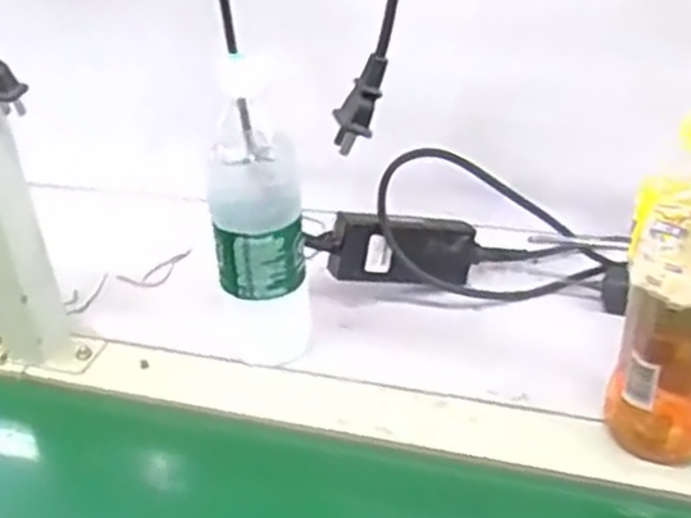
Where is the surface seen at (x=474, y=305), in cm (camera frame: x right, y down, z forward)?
(10.2, 3.7, 67.6)

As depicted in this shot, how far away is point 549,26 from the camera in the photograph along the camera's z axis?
0.770 metres

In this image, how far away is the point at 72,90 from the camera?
81.1cm

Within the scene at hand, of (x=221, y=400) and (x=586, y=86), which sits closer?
(x=221, y=400)

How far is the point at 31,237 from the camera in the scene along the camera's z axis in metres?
0.610

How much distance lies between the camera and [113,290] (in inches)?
28.55

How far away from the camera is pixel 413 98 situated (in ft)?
2.543

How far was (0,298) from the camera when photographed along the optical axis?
2.022ft

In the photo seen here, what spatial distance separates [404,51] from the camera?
2.490 feet

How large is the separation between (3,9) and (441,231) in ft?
1.433

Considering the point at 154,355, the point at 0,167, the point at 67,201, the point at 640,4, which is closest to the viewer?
the point at 0,167

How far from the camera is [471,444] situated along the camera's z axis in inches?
22.22

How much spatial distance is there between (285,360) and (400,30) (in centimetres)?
31.4

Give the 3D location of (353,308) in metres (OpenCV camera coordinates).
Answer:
(0.006, 0.039, 0.680)

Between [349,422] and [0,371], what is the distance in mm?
282

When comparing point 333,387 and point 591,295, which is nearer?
point 333,387

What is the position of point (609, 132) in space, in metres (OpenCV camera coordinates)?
(0.239, -0.114, 0.782)

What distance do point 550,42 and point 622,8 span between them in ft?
0.220

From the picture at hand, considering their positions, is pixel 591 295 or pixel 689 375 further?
pixel 591 295

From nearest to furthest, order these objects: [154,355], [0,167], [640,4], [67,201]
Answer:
[0,167]
[154,355]
[640,4]
[67,201]

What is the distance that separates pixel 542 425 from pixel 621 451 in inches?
1.99

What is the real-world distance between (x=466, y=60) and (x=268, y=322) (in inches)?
12.00

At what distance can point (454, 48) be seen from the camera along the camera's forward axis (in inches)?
30.22
